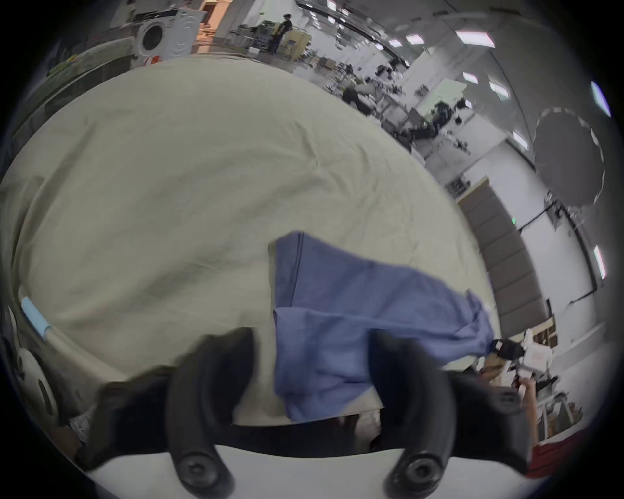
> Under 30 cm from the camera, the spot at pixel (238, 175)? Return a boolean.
True
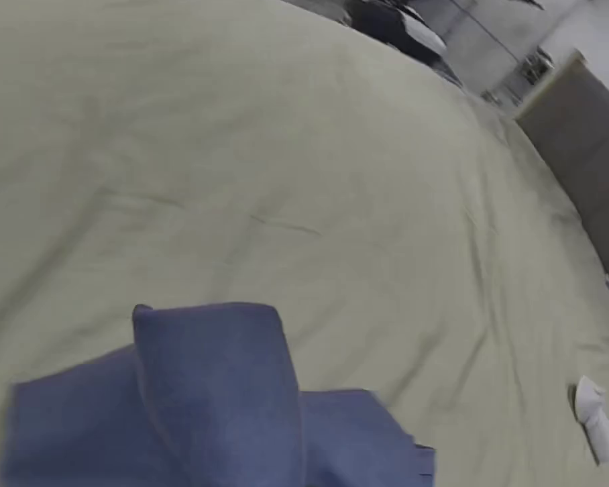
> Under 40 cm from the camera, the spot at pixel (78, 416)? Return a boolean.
True
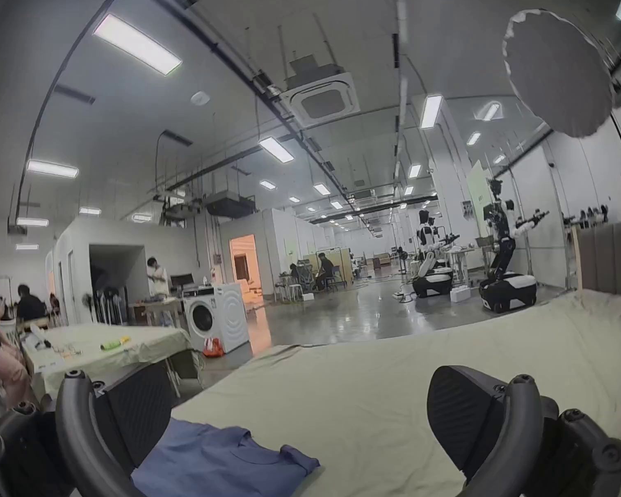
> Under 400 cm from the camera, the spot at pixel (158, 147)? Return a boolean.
False
